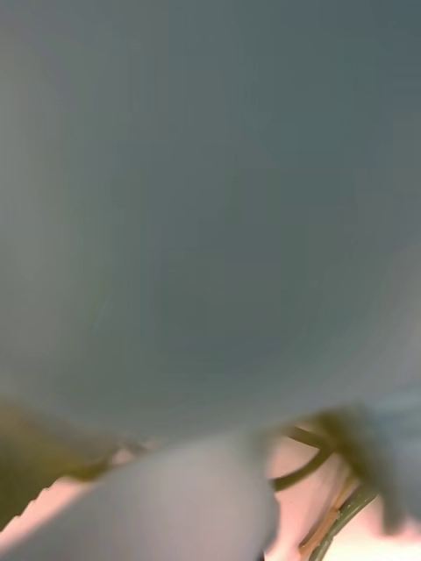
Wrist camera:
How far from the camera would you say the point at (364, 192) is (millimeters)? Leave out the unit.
100
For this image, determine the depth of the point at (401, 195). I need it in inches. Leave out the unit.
4.0
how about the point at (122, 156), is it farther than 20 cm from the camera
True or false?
False
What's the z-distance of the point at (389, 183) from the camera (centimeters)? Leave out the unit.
10.0
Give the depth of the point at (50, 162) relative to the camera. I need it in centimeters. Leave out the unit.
8.4
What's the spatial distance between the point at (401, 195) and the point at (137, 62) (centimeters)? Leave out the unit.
8.1
